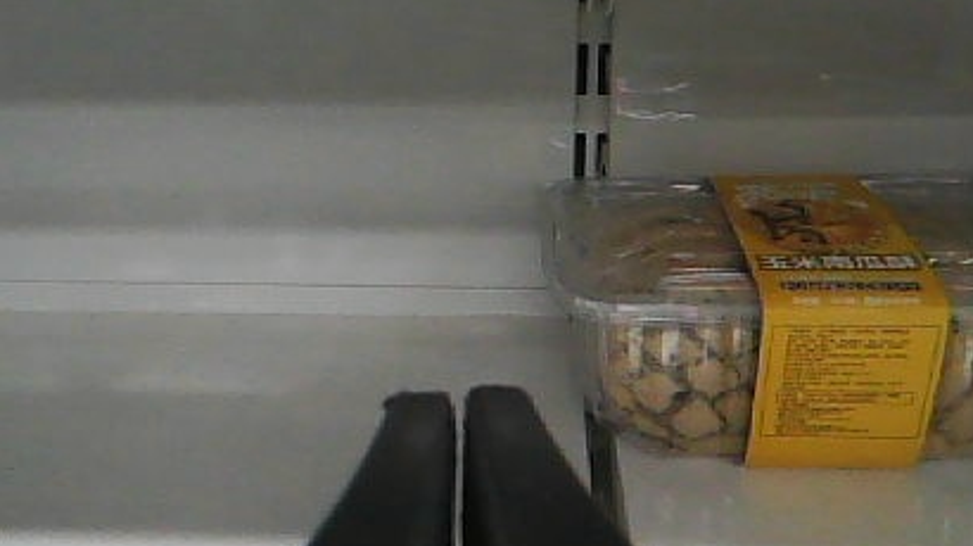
Confirm or deny: the yellow label is wider than 5.3 inches. (yes/no) Answer: no
